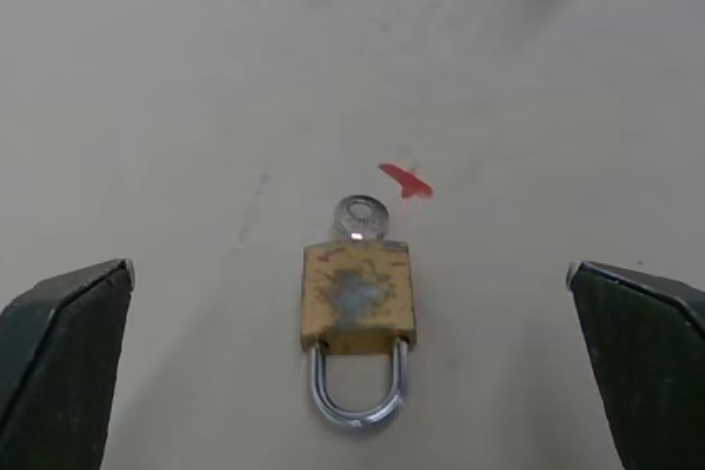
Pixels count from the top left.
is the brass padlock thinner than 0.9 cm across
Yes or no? No
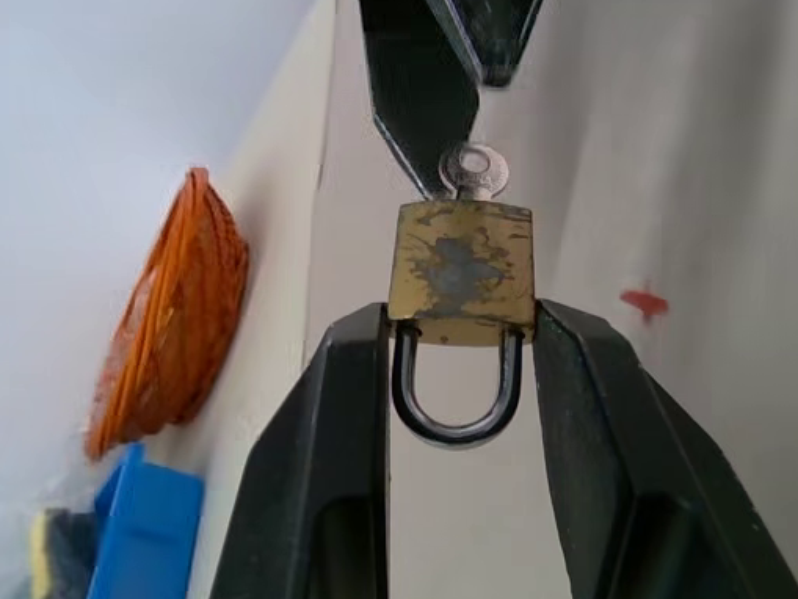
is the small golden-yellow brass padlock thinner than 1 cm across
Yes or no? No
